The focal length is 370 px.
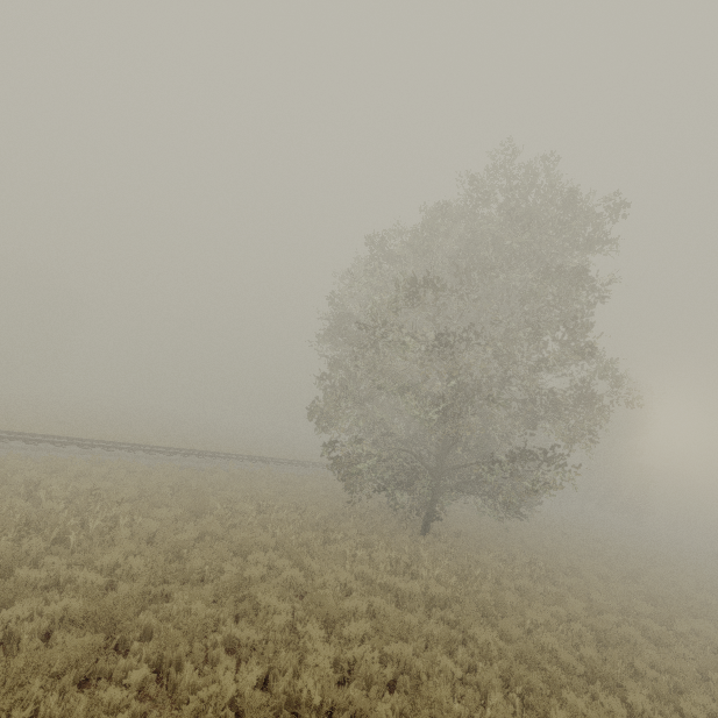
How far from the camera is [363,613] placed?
891 cm

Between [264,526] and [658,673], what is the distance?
12.3 metres

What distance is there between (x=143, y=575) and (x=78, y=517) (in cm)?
438

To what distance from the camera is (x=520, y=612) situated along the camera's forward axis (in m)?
11.0

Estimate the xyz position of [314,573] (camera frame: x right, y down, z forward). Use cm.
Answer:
(-130, 637, 1098)

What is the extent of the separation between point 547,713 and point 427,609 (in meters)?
3.92

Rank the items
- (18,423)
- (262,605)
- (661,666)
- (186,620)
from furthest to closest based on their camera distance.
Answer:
(18,423)
(661,666)
(262,605)
(186,620)

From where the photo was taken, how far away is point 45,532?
906cm

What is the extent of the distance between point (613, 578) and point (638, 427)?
33.5m

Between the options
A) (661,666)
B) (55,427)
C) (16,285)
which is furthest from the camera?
(16,285)

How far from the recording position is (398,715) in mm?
5886

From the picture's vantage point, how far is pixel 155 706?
5.37 metres

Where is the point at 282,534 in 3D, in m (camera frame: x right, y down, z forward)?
(-2.68, 6.20, 13.03)

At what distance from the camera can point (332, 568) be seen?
11.3 m

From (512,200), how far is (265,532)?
54.9ft

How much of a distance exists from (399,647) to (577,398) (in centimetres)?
1251

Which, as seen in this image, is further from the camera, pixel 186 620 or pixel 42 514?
pixel 42 514

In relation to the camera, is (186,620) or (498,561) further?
(498,561)

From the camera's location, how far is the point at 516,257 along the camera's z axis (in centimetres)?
1522

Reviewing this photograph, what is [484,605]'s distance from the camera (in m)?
10.7

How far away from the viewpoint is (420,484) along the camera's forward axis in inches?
704

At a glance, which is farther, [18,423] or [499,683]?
[18,423]
